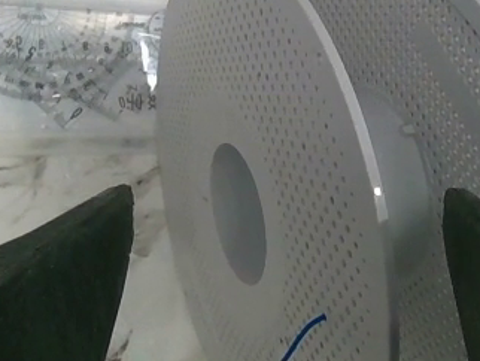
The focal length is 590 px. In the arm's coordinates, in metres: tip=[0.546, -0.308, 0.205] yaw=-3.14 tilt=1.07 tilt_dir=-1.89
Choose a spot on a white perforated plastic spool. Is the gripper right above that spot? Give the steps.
White perforated plastic spool: pixel (267, 160)
Spot straight below the gripper: (130, 196)
Error right in the image ≈ 0.011 m
Error up in the image ≈ 0.012 m
Image right, in the arm's axes = (cos(yaw), sin(yaw)) = (cos(-3.14), sin(-3.14)) = (-1.000, -0.002)
Image up, in the arm's axes = (-sin(yaw), cos(yaw)) = (0.002, -1.000)
Move = error right · image right + error up · image up = 0.011 · (-1.000, -0.002) + 0.012 · (0.002, -1.000) = (-0.011, -0.012) m
Target = tip + move = (0.546, -0.308) + (-0.011, -0.012) = (0.535, -0.320) m
Length of the move = √((-0.011)² + (-0.012)²) = 0.016 m
Lined up (within 0.02 m)? 0.016 < 0.02, so yes
